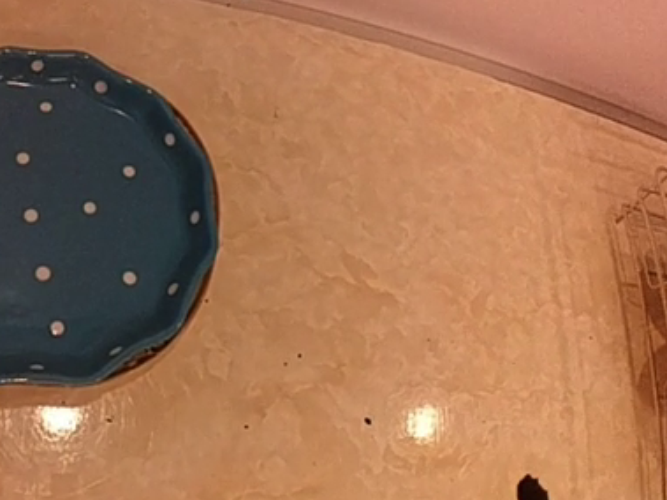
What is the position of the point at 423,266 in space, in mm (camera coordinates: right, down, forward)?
(62, 12, 429)

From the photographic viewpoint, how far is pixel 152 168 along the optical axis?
338 mm

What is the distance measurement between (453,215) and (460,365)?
0.368 feet

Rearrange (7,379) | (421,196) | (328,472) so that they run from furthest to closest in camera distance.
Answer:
1. (421,196)
2. (328,472)
3. (7,379)

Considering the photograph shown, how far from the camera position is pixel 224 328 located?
1.159ft

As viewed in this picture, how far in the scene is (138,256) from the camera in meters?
0.32

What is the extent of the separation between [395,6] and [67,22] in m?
0.27

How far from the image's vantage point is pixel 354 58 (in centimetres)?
47.5

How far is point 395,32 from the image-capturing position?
0.52 metres

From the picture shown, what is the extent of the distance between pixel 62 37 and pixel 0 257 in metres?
0.18

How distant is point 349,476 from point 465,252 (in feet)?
0.60

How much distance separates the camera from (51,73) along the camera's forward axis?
32.5 centimetres

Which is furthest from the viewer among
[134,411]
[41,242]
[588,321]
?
[588,321]

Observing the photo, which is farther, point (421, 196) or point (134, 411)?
point (421, 196)

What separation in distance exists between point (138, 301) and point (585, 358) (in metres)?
0.35

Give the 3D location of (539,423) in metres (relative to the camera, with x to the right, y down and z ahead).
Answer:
(0.151, 0.125, 0.425)

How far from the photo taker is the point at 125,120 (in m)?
0.34

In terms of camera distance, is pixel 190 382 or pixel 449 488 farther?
pixel 449 488

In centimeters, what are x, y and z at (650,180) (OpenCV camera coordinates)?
(33.6, -7.1, 59.9)

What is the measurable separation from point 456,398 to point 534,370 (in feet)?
0.25

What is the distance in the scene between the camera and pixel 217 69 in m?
0.42

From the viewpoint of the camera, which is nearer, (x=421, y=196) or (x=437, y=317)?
(x=437, y=317)

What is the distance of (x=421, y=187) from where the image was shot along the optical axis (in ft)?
1.49
